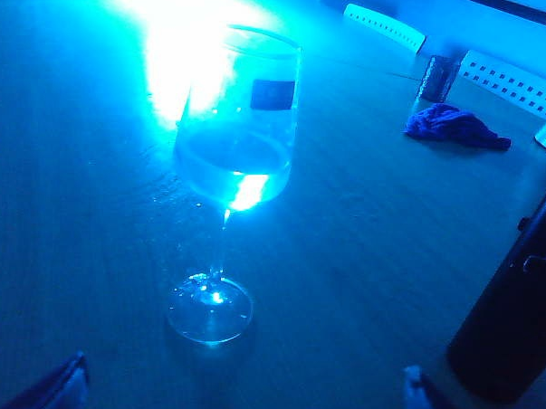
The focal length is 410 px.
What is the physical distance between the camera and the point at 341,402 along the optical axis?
0.300m

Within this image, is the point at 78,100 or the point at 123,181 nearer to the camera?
the point at 123,181

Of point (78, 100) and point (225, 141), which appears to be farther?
point (78, 100)

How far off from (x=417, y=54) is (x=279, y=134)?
1.308 meters

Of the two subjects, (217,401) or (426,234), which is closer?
(217,401)

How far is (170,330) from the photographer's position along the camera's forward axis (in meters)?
0.329

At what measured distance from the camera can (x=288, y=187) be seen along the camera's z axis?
54.1 cm

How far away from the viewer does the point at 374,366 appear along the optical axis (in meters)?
0.331

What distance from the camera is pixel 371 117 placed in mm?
817

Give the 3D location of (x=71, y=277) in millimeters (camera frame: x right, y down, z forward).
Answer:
(-173, 63, 359)

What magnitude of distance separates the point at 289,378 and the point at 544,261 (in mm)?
195

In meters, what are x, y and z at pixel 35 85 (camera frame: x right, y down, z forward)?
(-0.374, -0.188, 0.666)

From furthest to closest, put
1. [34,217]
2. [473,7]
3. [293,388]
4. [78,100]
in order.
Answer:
1. [473,7]
2. [78,100]
3. [34,217]
4. [293,388]

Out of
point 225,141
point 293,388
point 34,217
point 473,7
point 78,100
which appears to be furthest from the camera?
point 473,7

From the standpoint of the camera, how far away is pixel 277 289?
1.265 ft

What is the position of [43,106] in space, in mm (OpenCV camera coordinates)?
(-333, -143, 612)

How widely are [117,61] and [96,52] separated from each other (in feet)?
0.181

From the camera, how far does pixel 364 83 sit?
99.8 cm

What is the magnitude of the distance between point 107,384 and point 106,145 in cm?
35.1

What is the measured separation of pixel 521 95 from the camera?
1.142m

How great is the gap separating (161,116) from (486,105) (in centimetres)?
82.4

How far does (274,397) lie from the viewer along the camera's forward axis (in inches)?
11.65

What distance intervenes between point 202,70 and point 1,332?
245mm
